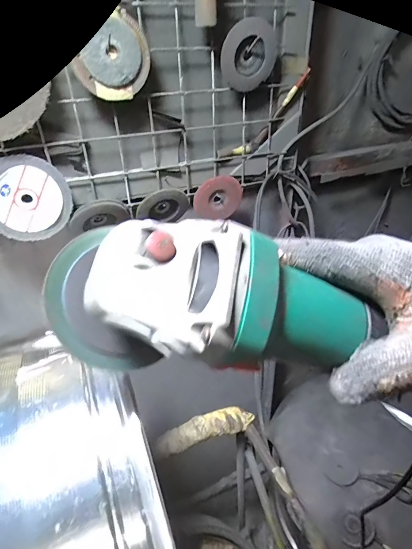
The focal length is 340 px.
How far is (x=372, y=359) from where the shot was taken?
7.28 inches

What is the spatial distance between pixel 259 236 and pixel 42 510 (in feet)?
0.750

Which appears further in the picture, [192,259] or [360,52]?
[360,52]

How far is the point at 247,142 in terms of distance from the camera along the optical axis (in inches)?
24.27

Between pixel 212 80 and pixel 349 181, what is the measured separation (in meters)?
0.420

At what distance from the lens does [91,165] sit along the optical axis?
1.799 feet

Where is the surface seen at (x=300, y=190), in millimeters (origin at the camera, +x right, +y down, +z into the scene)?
(192, -169, 685)

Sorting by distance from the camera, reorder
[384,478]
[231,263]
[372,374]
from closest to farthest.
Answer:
[231,263], [372,374], [384,478]

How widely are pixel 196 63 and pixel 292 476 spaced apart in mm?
977

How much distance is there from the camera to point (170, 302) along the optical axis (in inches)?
6.56

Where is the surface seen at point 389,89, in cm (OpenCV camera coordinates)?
(40.7, -41.0, 75.1)

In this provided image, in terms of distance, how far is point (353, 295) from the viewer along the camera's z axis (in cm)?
20.5

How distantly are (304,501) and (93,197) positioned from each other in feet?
2.928

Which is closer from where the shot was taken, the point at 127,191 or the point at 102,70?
the point at 102,70

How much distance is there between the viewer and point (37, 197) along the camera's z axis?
50.4cm

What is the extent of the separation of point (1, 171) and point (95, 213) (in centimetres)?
13.7

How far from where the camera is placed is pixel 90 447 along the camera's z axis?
252mm

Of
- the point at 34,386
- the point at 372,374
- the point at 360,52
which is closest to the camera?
the point at 372,374

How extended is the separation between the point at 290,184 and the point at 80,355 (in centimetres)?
57.9

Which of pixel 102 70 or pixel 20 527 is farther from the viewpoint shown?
pixel 102 70

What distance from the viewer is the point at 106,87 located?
1.525ft

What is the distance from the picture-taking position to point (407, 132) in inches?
32.94

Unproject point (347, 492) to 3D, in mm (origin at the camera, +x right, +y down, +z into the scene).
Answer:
(364, 560, 870)
